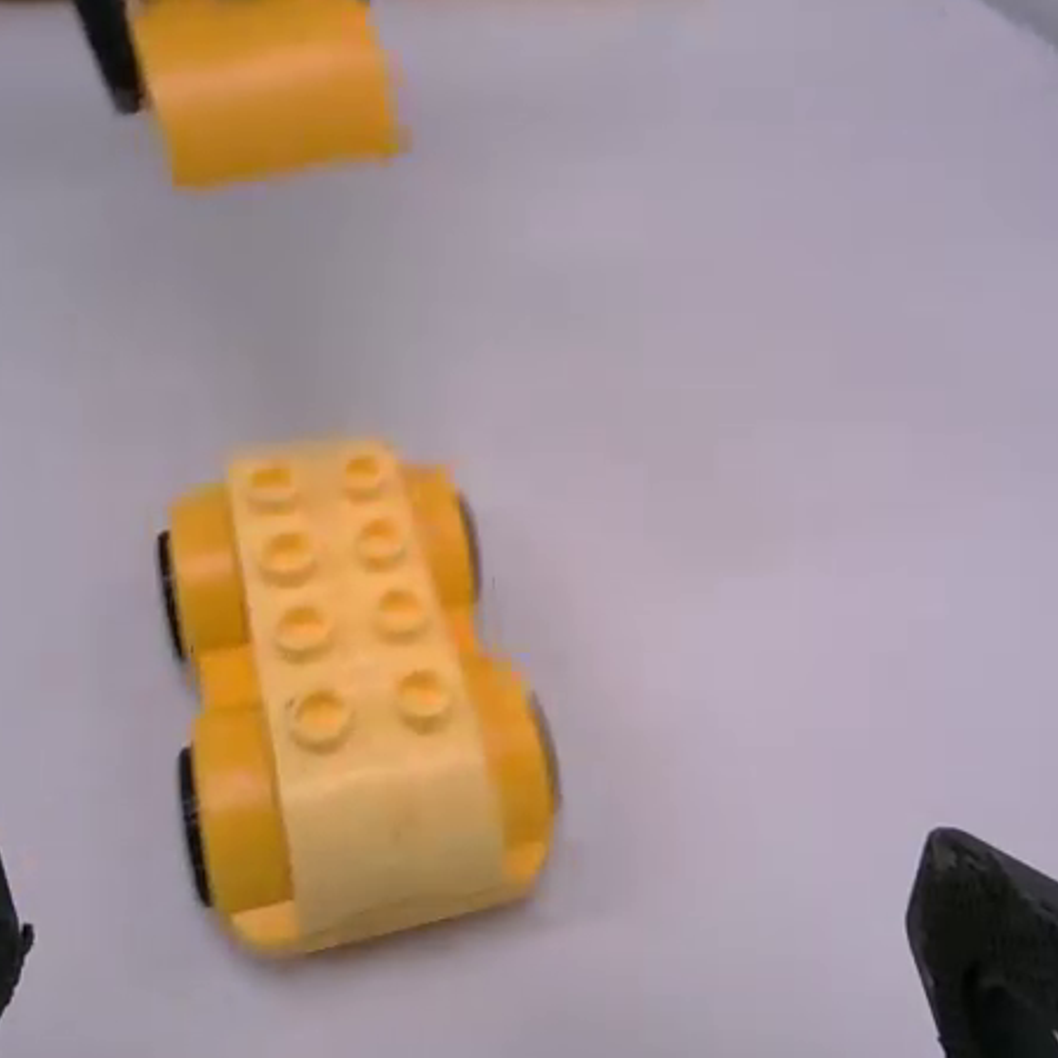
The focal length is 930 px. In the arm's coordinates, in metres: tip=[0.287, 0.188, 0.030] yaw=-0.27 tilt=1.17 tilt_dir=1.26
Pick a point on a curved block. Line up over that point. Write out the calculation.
Curved block: pixel (272, 104)
Going straight down, the gripper lands at: (424, 1053)
Gap right in the image ≈ -0.029 m
Gap up in the image ≈ 0.091 m
Image right, in the arm's axes = (cos(yaw), sin(yaw)) = (cos(-0.27), sin(-0.27)) = (0.964, -0.267)
Image up, in the arm's axes = (-sin(yaw), cos(yaw)) = (0.267, 0.964)
Move = gap right · image right + gap up · image up = -0.029 · (0.964, -0.267) + 0.091 · (0.267, 0.964) = (-0.004, 0.095) m
New position = tip + move = (0.287, 0.188) + (-0.004, 0.095) = (0.283, 0.283) m
Distance to move = √((-0.004)² + 0.095²) = 0.095 m
Lined up already (within 0.02 m)? 0.095 ≥ 0.02, so no
